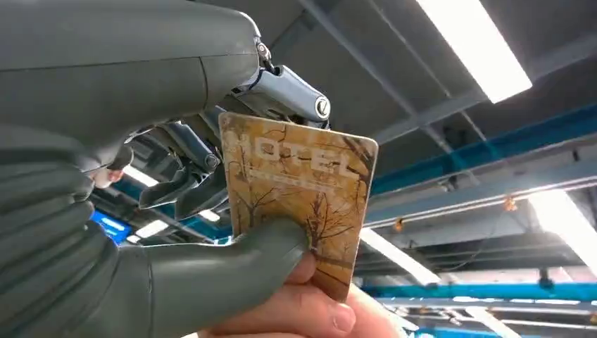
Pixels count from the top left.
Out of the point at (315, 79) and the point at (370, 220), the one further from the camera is the point at (370, 220).
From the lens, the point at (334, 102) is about 233 centimetres away.
